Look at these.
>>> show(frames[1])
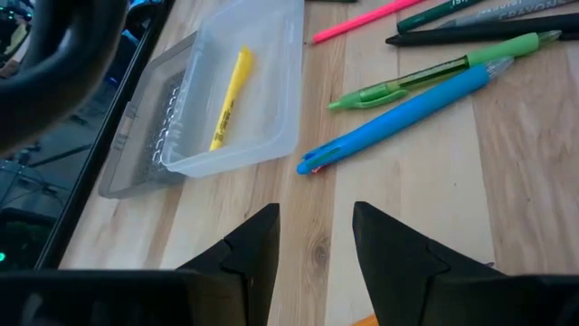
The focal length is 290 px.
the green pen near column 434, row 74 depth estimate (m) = 0.191
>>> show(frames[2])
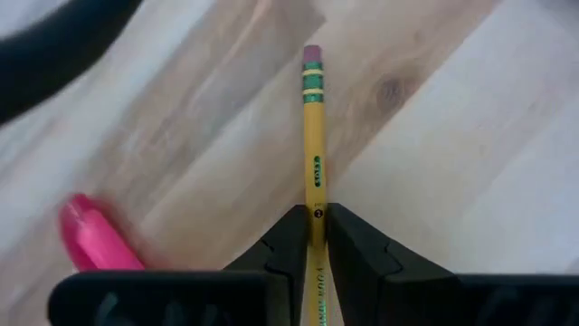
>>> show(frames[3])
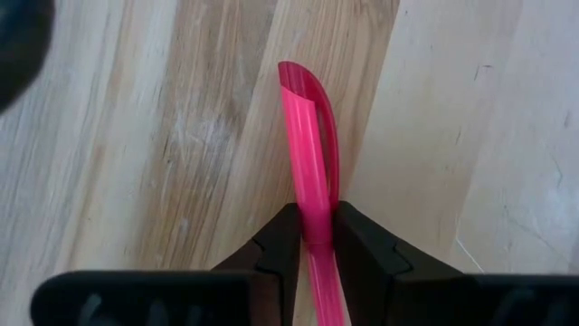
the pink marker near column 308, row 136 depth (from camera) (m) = 0.092
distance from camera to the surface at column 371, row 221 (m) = 0.086
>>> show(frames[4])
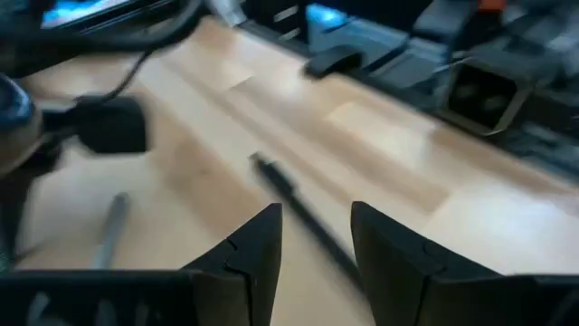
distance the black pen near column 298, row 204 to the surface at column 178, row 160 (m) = 0.103
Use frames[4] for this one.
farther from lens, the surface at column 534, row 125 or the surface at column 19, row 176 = surface at column 534, row 125
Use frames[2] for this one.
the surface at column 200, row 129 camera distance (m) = 0.114
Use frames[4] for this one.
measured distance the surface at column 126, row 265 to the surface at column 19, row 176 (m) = 0.074
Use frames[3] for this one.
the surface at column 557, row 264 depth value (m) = 0.106
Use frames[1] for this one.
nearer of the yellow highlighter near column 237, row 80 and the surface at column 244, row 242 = surface at column 244, row 242
